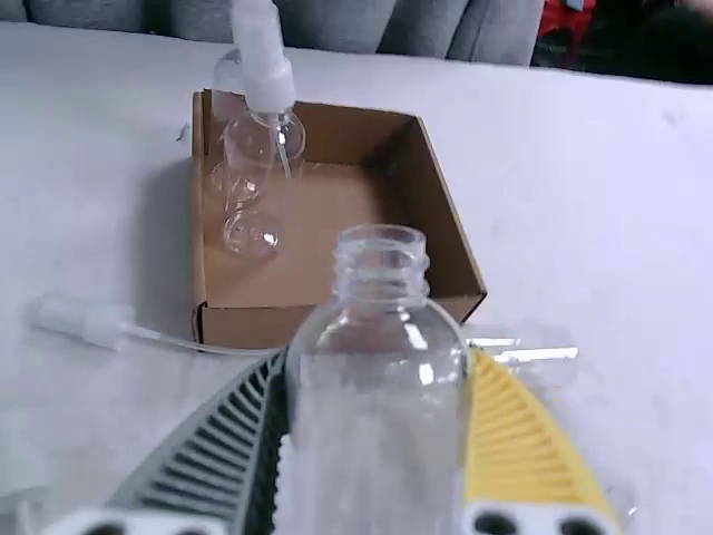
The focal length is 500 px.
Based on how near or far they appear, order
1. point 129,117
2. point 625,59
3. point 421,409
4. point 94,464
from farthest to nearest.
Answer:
point 625,59
point 129,117
point 94,464
point 421,409

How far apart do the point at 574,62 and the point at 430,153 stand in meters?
1.375

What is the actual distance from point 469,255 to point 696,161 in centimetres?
38.7

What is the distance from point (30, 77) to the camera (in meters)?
0.351

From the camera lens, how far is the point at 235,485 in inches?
3.22

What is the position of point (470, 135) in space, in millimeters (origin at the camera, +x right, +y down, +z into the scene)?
(102, -120, 453)

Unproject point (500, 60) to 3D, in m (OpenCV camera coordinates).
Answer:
(0.145, -0.209, 0.507)

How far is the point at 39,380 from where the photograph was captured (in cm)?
24.1

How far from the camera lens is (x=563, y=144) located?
1.588 feet

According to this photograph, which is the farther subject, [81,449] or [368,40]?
[368,40]

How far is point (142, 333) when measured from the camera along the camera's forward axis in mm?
267

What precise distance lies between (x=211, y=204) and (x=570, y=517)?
29.4 cm

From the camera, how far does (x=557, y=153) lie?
1.553 ft

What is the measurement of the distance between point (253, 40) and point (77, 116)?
19.6 centimetres

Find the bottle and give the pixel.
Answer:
(379, 336)

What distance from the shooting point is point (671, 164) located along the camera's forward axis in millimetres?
515

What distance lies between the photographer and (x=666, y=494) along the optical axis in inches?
11.48

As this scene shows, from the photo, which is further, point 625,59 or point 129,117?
point 625,59
